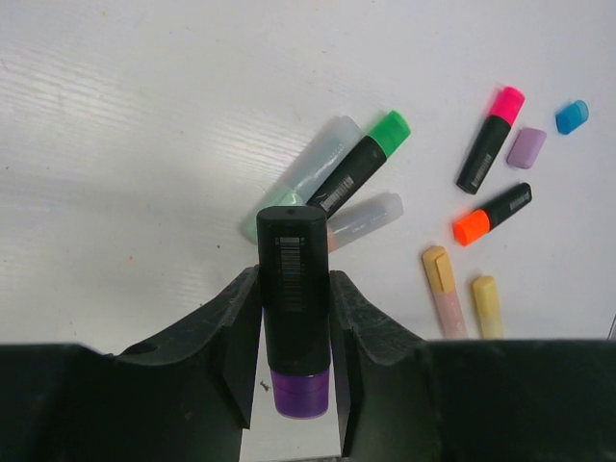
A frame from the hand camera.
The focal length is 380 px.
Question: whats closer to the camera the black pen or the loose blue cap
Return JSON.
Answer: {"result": "black pen"}

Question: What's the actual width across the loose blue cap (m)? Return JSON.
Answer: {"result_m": 0.037}

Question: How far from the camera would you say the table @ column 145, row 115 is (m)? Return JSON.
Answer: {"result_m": 0.235}

